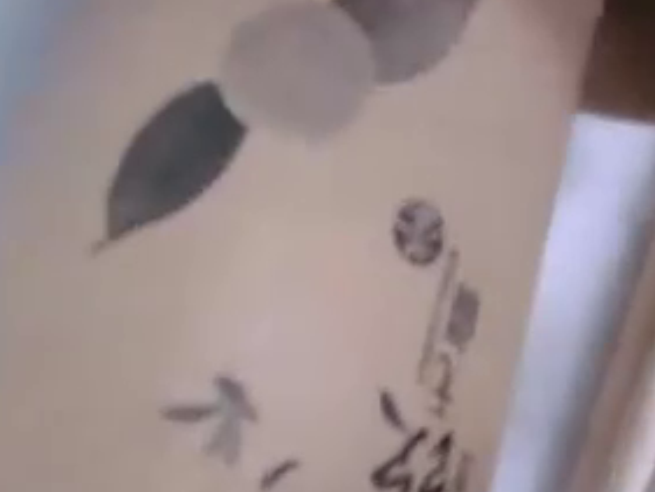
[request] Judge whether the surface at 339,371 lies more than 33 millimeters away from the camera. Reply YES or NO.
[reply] YES
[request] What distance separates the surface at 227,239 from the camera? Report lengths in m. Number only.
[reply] 0.082
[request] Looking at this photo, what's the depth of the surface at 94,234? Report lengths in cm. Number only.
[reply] 8.3
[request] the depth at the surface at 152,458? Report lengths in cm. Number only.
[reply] 7.7
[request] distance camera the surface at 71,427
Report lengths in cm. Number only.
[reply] 7.7
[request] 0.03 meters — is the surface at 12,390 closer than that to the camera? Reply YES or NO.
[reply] NO
